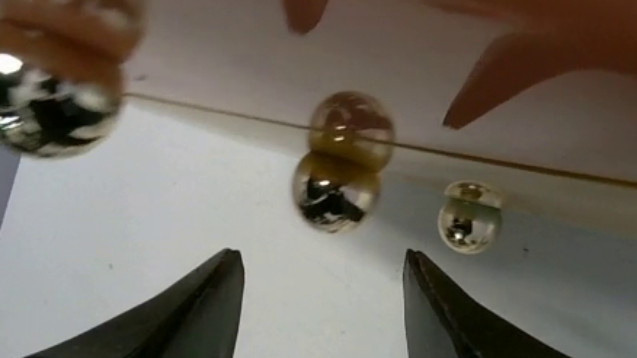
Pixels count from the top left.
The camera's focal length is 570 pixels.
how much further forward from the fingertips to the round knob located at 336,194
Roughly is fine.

8 mm.

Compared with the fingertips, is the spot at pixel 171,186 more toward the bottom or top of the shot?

Top.

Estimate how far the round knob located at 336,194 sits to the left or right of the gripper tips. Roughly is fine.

4 mm right.

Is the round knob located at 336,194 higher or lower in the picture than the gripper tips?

Higher.

